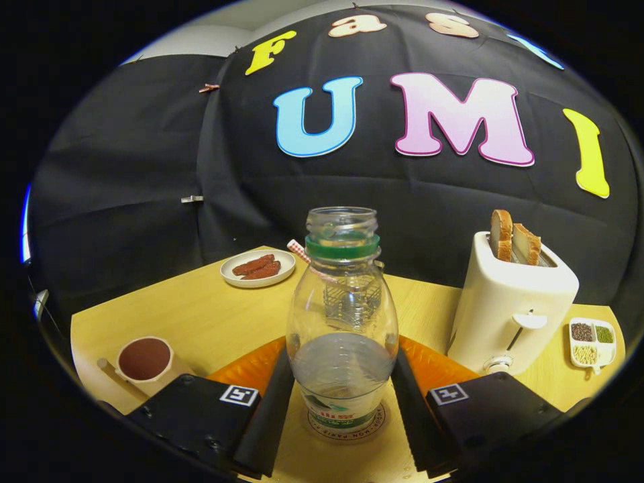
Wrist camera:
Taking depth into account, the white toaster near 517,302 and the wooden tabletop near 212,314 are 47.2 centimeters apart.
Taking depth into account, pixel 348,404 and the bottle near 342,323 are 6.0 centimeters apart.
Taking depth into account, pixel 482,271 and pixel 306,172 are 60.0 centimeters apart.
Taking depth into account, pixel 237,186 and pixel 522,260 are 100.1 centimeters apart.
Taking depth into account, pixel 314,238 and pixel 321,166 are 58.6 centimeters apart.
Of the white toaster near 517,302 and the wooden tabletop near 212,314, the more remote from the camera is the wooden tabletop.
